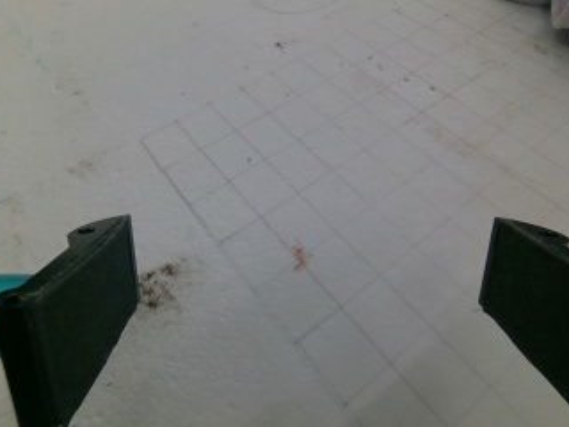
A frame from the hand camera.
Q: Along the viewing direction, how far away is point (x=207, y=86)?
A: About 8.0 inches
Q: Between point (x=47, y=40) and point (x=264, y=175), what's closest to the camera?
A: Point (x=264, y=175)
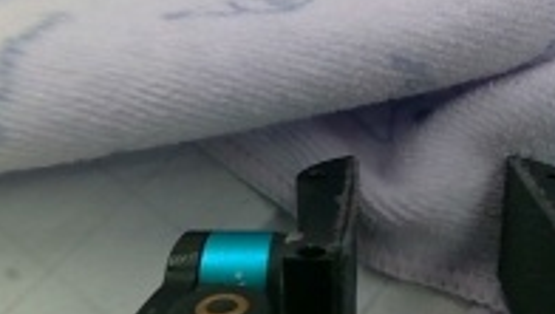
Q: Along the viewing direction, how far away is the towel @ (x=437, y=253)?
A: About 3.5 inches
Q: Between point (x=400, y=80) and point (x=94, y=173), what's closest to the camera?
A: Point (x=400, y=80)
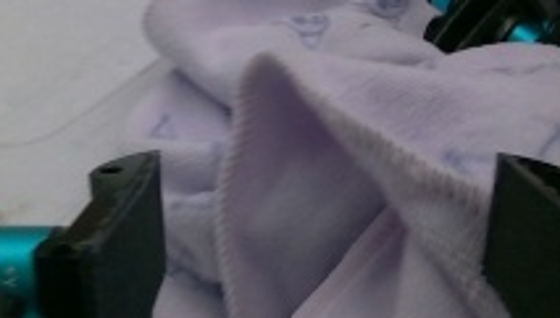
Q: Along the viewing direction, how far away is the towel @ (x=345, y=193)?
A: About 5.4 inches
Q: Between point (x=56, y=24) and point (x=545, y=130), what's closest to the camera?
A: Point (x=545, y=130)
